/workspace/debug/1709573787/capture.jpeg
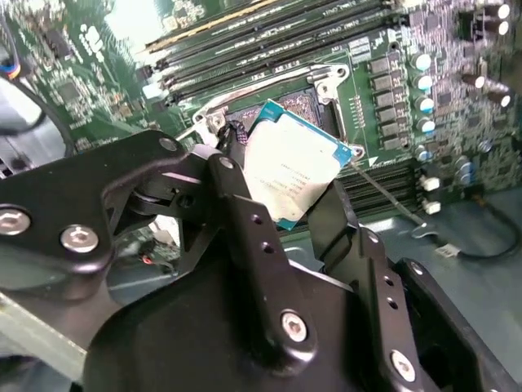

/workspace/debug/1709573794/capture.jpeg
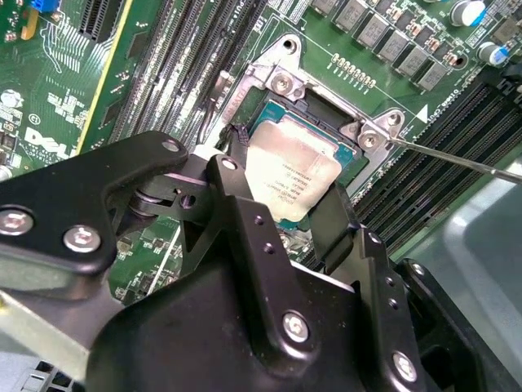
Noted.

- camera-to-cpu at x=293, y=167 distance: 15.2 cm
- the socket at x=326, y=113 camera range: 14.4 cm
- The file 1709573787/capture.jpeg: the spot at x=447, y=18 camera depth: 17.8 cm
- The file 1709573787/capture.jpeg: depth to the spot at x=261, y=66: 19.3 cm
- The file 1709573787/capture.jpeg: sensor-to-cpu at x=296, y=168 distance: 14.9 cm
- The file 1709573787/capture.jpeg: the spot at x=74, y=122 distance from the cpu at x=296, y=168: 16.5 cm
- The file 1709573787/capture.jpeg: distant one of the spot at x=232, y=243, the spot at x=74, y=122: the spot at x=74, y=122
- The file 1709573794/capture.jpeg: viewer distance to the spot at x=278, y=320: 6.3 cm
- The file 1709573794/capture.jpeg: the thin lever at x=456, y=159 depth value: 11.1 cm
